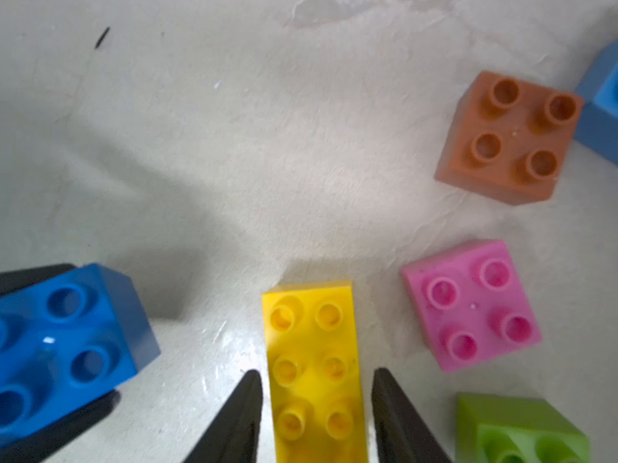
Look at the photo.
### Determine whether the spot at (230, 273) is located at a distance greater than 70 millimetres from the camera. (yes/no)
Yes.

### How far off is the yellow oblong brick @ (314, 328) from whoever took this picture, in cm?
The camera is 9.5 centimetres from the yellow oblong brick @ (314, 328).

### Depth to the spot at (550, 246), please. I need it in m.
Its depth is about 0.104 metres.

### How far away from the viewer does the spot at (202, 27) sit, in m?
Around 0.128 metres.

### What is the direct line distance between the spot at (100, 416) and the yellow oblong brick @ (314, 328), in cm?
I get 6.4 centimetres.

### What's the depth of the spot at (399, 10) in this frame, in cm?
About 11.4 centimetres from the camera.

